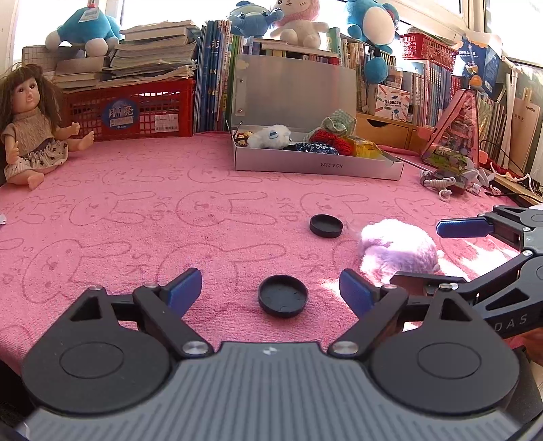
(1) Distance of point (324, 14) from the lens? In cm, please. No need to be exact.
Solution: 58 centimetres
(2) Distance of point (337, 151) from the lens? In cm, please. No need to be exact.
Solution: 45 centimetres
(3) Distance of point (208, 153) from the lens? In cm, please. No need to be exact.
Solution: 44 centimetres
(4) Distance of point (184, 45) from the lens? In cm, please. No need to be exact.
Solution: 46 centimetres
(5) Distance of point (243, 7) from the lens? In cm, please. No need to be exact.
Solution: 53 centimetres
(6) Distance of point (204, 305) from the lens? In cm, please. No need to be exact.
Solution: 15 centimetres
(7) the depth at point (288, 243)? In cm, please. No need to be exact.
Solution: 22 centimetres
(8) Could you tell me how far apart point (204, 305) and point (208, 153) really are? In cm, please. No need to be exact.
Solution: 34 centimetres
